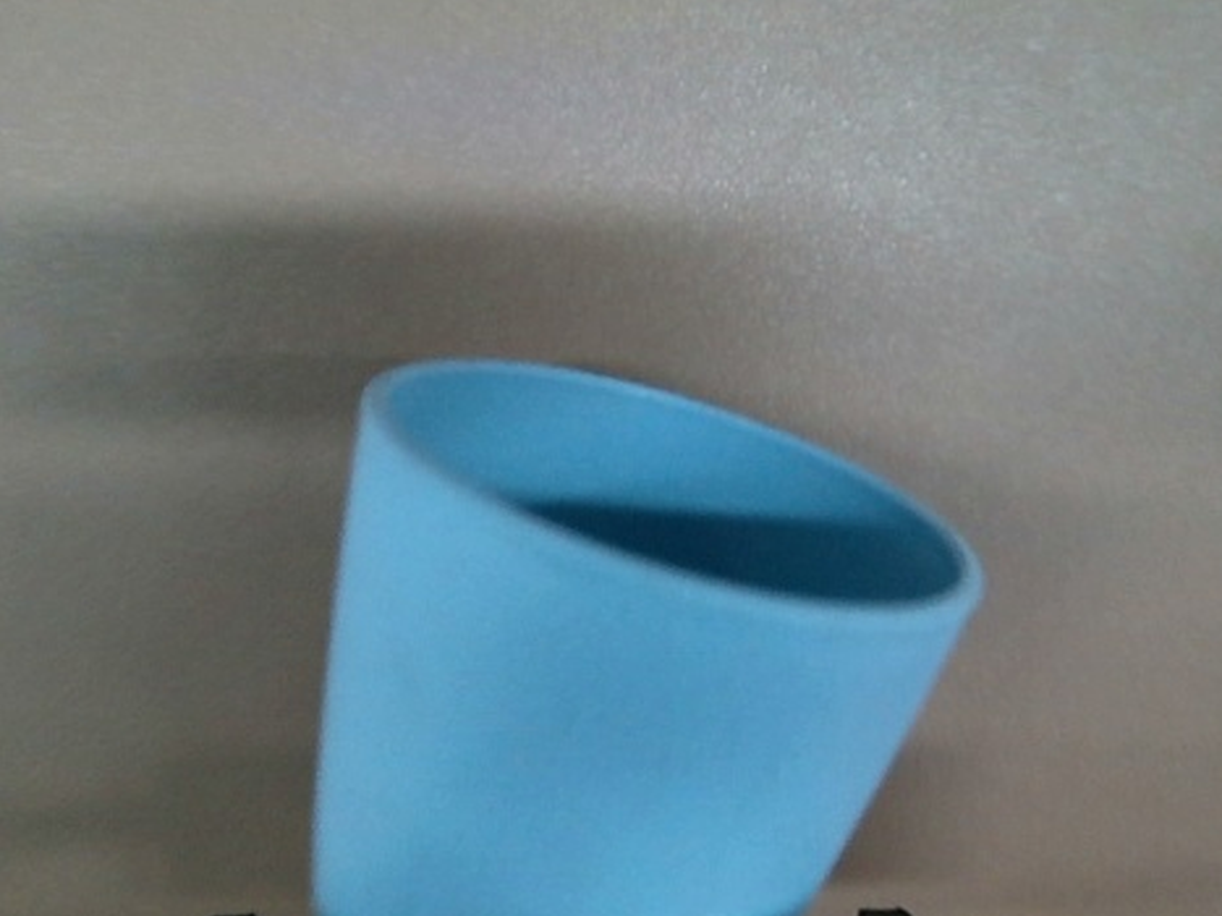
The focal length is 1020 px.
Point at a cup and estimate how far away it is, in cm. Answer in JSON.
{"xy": [624, 768], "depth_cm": 10.2}
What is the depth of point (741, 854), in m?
0.111
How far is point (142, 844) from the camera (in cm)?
18.1
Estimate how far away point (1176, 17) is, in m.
0.140
